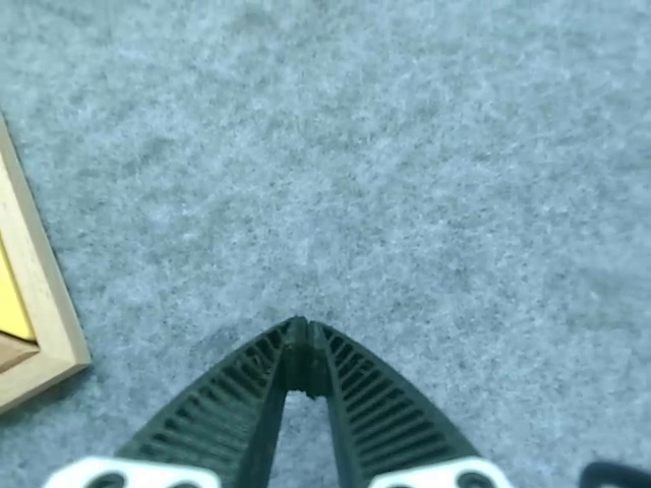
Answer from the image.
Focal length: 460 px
Work out how far point (x=272, y=211) is from the camera's viewpoint. Measure in mm. Return JSON.
=> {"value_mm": 149}
In this picture, how far from the camera is point (x=340, y=176) (mm)? Return JSON.
=> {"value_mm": 149}
distance camera point (x=333, y=372)
Measure in mm. Return JSON.
=> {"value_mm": 105}
Find the distance between point (x=491, y=110) and the camera. Measure in mm. Return JSON.
=> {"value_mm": 147}
Say the depth of point (x=364, y=77). Measure in mm. Return JSON.
=> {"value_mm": 155}
How far is point (x=491, y=110) away from point (x=340, y=176) (mm)? Return JSON.
=> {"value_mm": 53}
Is point (x=14, y=273) more than 71 millimeters from where the picture was taken? Return JSON.
=> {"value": true}
what is distance between point (x=103, y=300) and point (x=333, y=372)
Measure in mm. Return JSON.
=> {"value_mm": 89}
